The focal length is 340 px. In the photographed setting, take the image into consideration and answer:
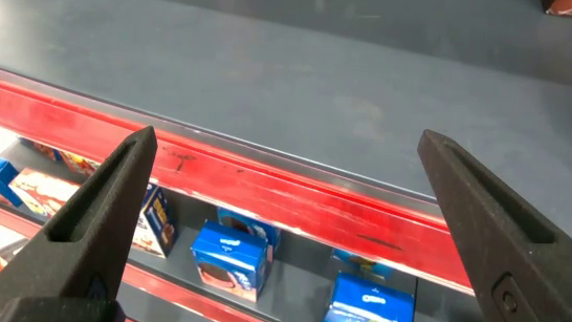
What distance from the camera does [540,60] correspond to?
0.24 metres

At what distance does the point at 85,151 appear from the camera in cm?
23.3

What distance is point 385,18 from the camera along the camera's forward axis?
0.27m

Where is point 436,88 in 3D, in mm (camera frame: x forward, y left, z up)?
(220, -93, 45)

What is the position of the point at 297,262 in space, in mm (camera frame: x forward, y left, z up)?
(548, -16, -159)

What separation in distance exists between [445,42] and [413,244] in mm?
153

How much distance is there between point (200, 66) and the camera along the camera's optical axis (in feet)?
0.73

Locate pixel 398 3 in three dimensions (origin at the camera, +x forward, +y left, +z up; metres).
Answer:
(0.280, -0.090, 0.127)

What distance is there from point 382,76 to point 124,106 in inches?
6.35

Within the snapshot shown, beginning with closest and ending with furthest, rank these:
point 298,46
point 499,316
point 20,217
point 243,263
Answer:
point 499,316, point 298,46, point 243,263, point 20,217

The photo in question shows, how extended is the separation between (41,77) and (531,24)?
1.142 ft

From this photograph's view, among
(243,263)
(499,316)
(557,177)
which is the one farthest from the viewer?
(243,263)

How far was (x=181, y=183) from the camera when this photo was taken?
0.21 m

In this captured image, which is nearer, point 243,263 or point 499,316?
point 499,316

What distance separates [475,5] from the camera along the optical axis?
0.920 ft

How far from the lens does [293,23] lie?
25.8 cm

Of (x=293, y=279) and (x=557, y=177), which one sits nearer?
(x=557, y=177)

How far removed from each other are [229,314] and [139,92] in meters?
0.42

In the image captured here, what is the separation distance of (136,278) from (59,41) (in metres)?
0.42

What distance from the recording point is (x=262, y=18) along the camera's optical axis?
260mm

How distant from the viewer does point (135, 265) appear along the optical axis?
0.53m

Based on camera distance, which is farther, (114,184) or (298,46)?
(298,46)

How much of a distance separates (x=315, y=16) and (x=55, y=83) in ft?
0.62
